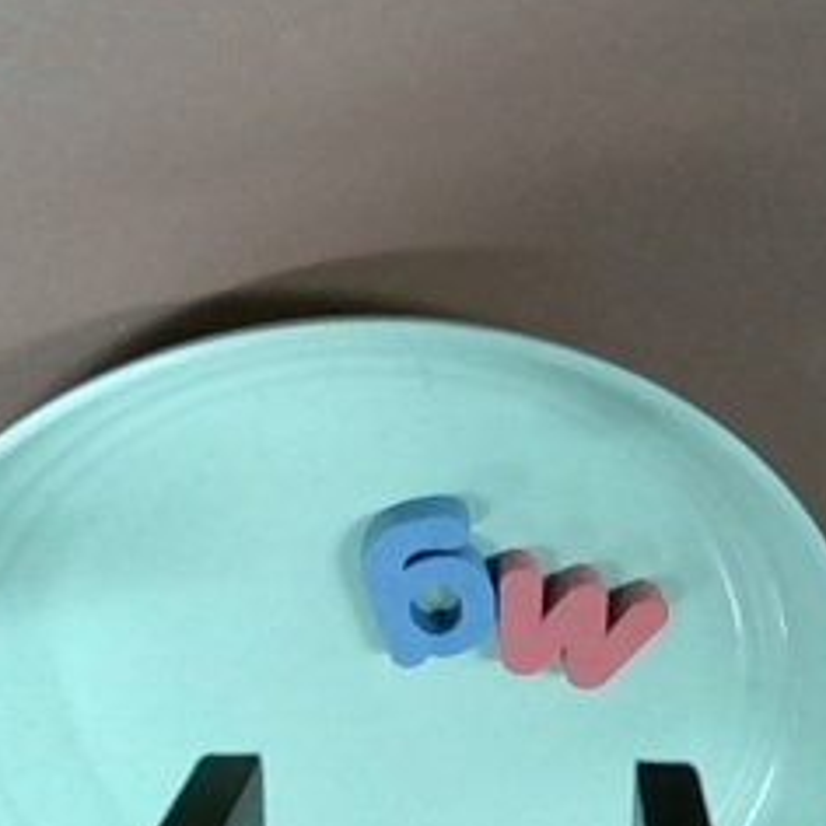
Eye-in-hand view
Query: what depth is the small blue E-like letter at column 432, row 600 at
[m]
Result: 0.27m
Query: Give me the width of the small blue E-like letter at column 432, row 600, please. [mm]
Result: 23mm
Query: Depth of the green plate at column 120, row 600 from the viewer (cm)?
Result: 27cm
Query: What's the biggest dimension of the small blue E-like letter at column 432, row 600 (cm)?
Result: 3cm
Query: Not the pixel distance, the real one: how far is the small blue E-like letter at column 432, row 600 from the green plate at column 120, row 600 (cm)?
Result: 6cm
